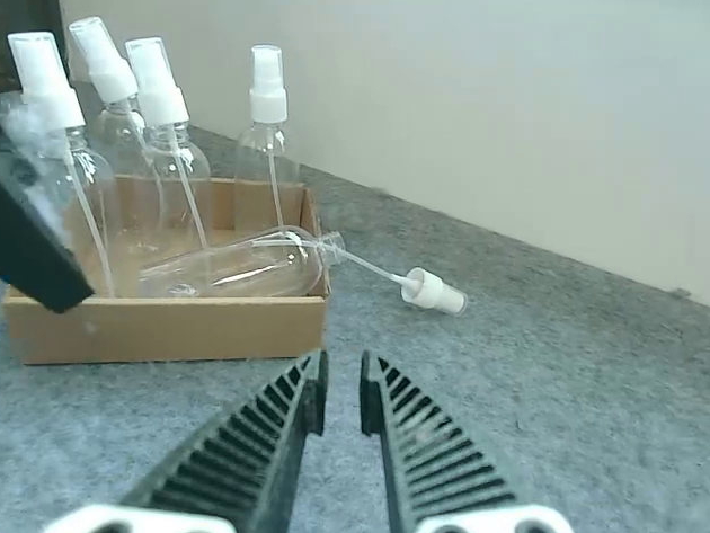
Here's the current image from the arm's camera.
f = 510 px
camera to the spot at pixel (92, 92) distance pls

Roughly 640 millimetres from the viewpoint.

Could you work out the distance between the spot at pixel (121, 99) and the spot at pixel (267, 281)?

Roughly 137 millimetres.

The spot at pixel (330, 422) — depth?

Somewhere near 251 millimetres.

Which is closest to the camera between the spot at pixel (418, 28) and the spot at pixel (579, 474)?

That would be the spot at pixel (579, 474).

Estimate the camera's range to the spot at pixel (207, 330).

262 millimetres.

